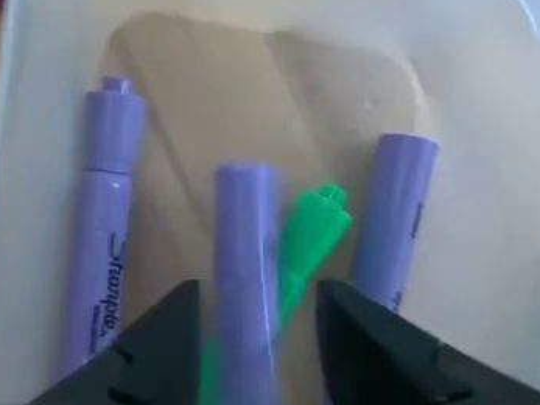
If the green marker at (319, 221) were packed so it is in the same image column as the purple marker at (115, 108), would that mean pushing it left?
Yes
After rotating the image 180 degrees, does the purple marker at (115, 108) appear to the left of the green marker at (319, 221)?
No
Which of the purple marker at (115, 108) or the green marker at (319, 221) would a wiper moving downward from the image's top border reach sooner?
The purple marker
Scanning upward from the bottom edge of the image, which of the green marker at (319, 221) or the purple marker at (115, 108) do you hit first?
The green marker
